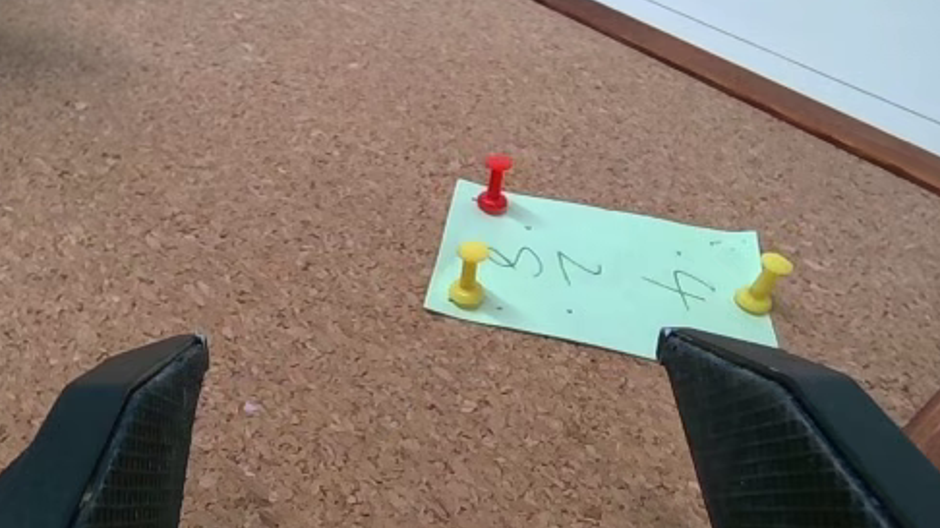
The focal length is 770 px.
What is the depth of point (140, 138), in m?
0.201
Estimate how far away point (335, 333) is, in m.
0.153
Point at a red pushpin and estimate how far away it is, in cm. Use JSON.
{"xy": [492, 200], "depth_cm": 18.7}
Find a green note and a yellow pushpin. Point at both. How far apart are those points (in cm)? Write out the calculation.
Green note: pixel (583, 273), depth ≈ 17.2 cm
Yellow pushpin: pixel (753, 296), depth ≈ 16.6 cm
Difference in the image plane ≈ 3.6 cm
Depth difference = 17.2 − 16.6 = 0.6 cm
Total distance = √(difference in the image plane² + depth difference²) = √(3.6² + 0.6²) = 3.6 cm
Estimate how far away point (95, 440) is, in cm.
7.1
